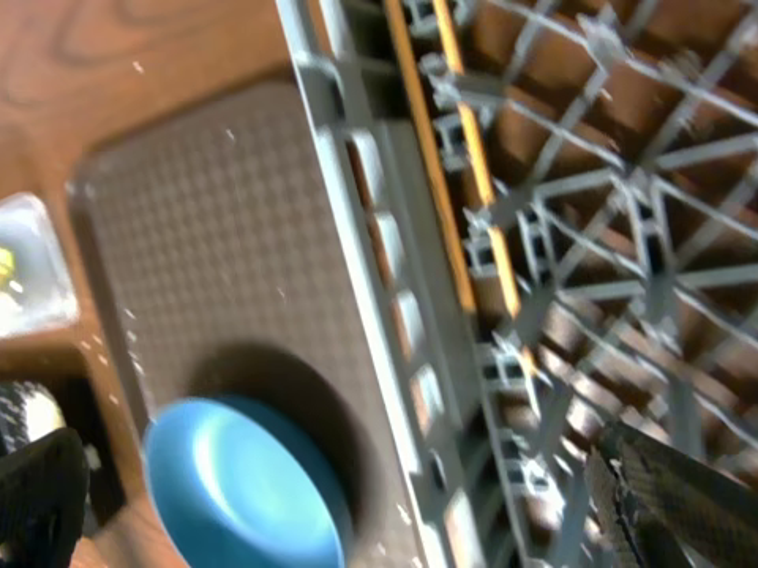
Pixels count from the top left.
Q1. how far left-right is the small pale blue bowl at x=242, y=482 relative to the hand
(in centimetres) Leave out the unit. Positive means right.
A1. -8.0

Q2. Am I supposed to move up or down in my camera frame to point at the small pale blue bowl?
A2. down

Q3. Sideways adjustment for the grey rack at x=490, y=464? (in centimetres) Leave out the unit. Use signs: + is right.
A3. 9.4

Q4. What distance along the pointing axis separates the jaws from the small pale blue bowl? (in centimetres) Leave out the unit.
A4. 26.7

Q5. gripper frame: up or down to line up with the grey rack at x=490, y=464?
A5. down

